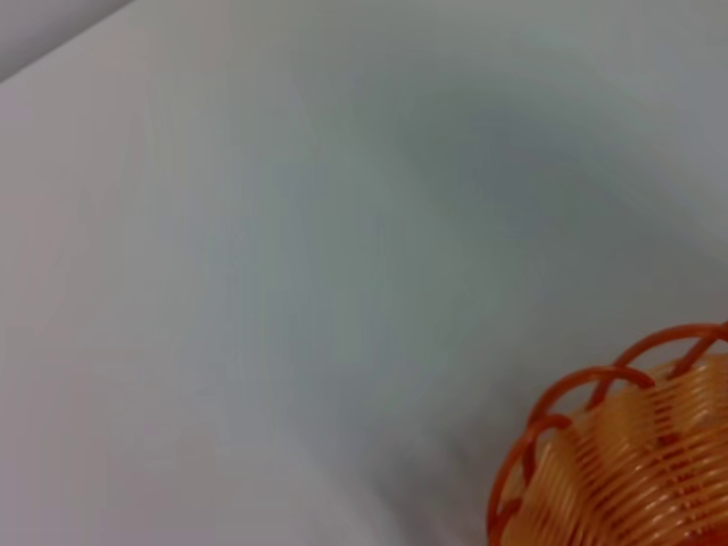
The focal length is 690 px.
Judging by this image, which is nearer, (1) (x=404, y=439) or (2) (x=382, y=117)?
(1) (x=404, y=439)

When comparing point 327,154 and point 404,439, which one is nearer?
point 404,439

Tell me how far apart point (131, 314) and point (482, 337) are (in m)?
0.125

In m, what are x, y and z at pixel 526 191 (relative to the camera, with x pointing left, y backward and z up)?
(-0.065, -0.267, 0.033)

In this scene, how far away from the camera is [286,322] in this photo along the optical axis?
24.6cm

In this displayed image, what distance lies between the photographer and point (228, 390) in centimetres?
23.6

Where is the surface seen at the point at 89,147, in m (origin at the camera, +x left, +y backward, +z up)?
(0.108, -0.282, 0.052)

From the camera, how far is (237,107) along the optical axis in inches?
11.37

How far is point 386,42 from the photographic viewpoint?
30.2 cm

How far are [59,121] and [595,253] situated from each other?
220mm

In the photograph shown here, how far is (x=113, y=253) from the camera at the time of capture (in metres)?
0.261

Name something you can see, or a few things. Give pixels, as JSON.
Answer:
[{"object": "basket", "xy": [620, 455]}]

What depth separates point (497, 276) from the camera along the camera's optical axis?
252 millimetres

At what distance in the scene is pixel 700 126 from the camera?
0.912ft

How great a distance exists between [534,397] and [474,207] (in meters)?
0.076

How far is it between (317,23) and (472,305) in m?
0.148

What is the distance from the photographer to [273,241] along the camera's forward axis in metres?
0.261
